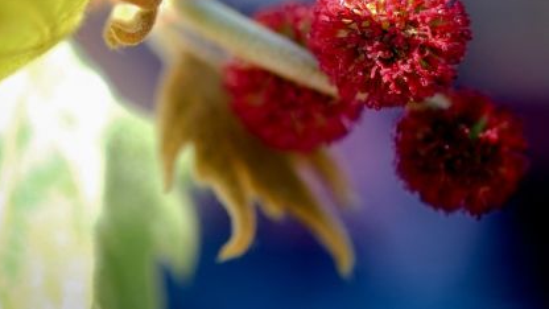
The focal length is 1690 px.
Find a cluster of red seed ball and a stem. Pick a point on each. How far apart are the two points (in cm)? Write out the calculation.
Cluster of red seed ball: pixel (380, 70), depth ≈ 10.4 cm
Stem: pixel (251, 41), depth ≈ 11.5 cm
Difference in the image plane ≈ 0.8 cm
Depth difference = 11.5 - 10.4 = 1.1 cm
Distance = √(difference in the image plane² + depth difference²) = √(0.8² + 1.1²) = 1.4 cm
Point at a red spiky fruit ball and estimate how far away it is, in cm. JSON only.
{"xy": [388, 32], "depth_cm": 10.5}
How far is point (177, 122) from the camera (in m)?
0.13
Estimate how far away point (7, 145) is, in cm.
12.3
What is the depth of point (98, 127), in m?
0.13
